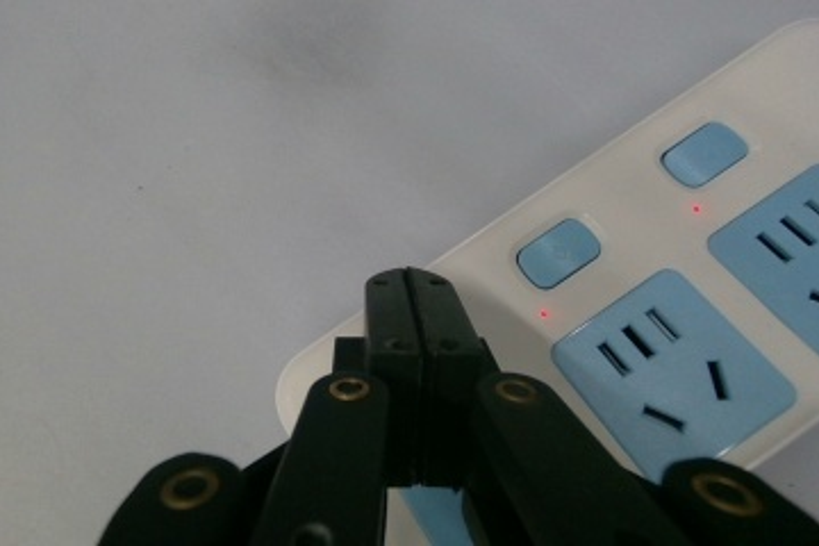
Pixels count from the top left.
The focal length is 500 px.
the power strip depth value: 11 centimeters
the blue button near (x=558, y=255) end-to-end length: 2 centimeters
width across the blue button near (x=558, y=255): 1 centimeter
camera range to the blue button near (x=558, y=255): 11 centimeters
